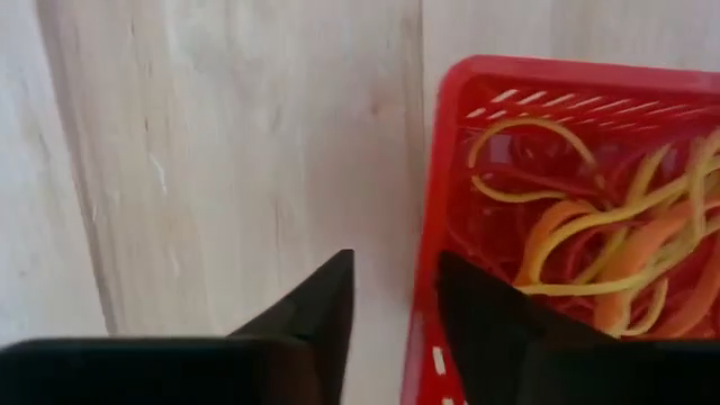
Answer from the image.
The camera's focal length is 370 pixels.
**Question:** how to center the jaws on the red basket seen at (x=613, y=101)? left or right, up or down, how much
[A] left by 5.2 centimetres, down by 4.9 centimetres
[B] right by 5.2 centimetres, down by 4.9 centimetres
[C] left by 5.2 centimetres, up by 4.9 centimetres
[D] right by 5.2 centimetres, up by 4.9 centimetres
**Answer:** D

